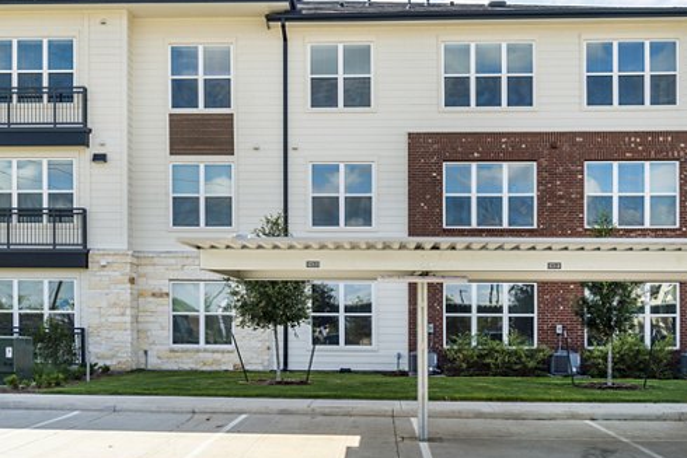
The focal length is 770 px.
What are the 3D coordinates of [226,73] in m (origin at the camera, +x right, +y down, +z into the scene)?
(-3.33, -4.43, 22.01)

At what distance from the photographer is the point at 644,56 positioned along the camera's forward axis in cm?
2146

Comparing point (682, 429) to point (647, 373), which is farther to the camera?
point (647, 373)

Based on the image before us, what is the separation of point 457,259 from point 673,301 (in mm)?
12396

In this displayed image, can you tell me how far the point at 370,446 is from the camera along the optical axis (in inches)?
463

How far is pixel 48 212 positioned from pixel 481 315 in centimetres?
1231

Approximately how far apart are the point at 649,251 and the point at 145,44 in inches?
625

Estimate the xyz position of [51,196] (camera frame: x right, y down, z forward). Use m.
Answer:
(-8.17, -0.90, 21.53)

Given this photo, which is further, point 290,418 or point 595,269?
point 290,418

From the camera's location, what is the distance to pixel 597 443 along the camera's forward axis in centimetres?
1220

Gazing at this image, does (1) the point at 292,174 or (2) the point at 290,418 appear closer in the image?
(2) the point at 290,418

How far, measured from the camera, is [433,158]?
21.4 m

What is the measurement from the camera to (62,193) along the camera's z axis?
70.5 feet

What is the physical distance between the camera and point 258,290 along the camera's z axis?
17.6 m

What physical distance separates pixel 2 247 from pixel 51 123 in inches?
144

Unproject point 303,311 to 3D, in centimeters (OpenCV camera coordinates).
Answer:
(-93, 193, 1793)

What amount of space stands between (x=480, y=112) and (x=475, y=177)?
71.1 inches

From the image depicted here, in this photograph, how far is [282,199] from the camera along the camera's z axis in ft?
71.2

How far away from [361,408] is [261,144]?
31.5 ft

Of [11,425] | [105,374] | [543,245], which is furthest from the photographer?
[105,374]

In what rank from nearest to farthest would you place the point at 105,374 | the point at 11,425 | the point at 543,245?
1. the point at 543,245
2. the point at 11,425
3. the point at 105,374

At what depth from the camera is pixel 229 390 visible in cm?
1653

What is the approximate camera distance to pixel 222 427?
13.2 metres
